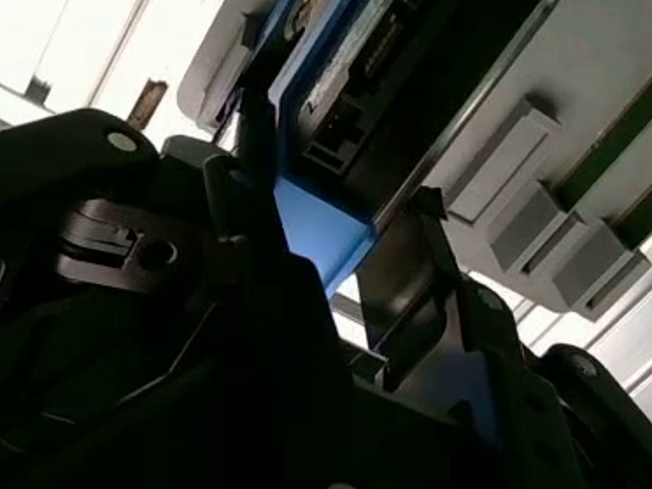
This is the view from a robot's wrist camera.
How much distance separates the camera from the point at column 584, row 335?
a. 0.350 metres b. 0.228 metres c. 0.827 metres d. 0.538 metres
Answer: a
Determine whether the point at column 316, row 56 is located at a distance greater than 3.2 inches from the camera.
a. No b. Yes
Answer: b
